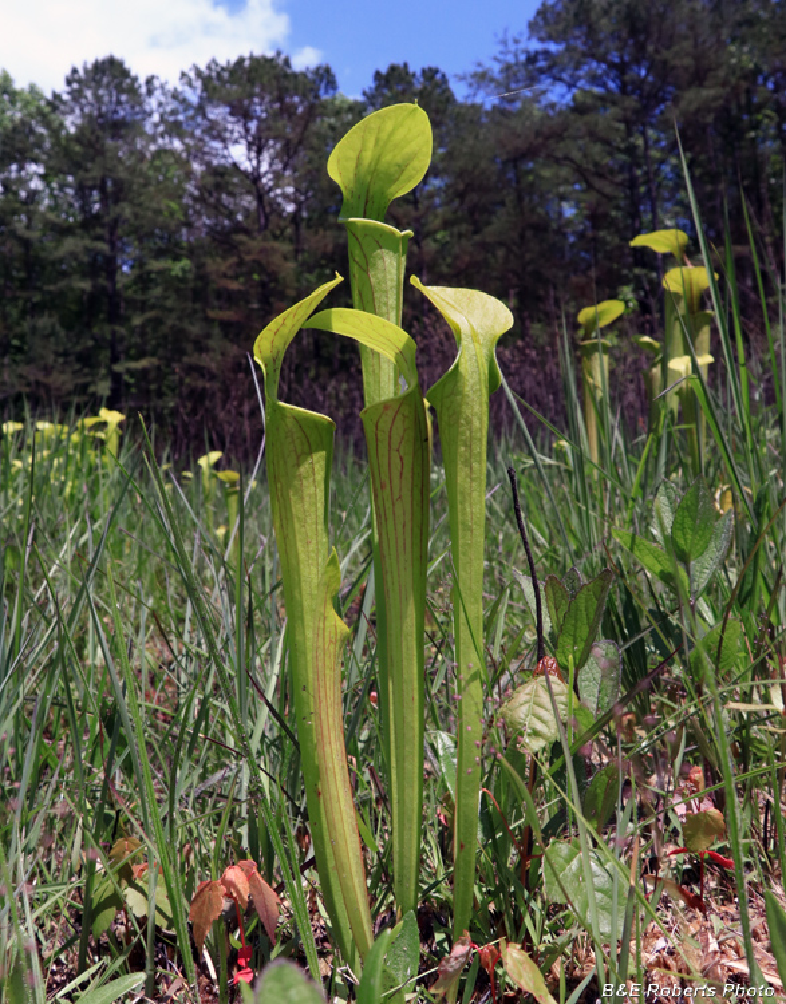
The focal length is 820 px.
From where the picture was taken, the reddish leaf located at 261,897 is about 60.2 cm away.
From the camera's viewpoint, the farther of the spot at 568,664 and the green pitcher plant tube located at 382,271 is the spot at 568,664.
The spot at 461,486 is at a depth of 55.6 cm.
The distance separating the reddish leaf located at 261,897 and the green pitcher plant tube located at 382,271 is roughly 46.5 cm.
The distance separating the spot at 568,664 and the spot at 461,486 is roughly 21.2 cm.
